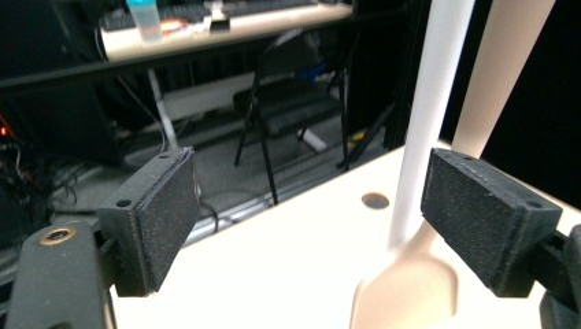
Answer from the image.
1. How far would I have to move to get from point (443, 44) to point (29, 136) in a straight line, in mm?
2029 mm
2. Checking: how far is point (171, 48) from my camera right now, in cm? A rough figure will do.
95 cm
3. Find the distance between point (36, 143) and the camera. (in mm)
1597 mm
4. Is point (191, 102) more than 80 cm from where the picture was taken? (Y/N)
Y
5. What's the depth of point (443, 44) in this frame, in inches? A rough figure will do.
6 in
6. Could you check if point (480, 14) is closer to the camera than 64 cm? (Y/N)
N
